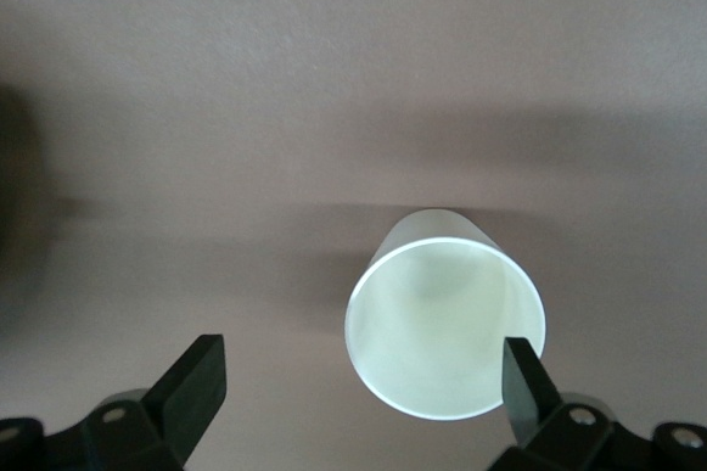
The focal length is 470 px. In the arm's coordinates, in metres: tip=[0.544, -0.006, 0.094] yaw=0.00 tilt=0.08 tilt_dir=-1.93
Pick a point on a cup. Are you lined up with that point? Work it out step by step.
Cup: at (439, 297)
Where the gripper would land: (372, 309)
Error right in the image ≈ 0.033 m
Error up in the image ≈ -0.017 m, ignoring height (the point only appears above the landing spot because of the viewpoint)
Image right, in the arm's axes = (cos(yaw), sin(yaw)) = (cos(0.00), sin(0.00)) = (1.000, 0.000)
Image up, in the arm's axes = (-sin(yaw), cos(yaw)) = (0.000, 1.000)
Move = error right × image right + error up × image up = 0.033 × (1.000, 0.000) + (-0.017) × (0.000, 1.000) = (0.033, -0.017) m
New position = tip + move = (0.544, -0.006) + (0.033, -0.017) = (0.577, -0.023) m
Distance to move = √(0.033² + (-0.017)²) = 0.037 m
Lined up (within 0.02 m)? 0.037 ≥ 0.02, so no
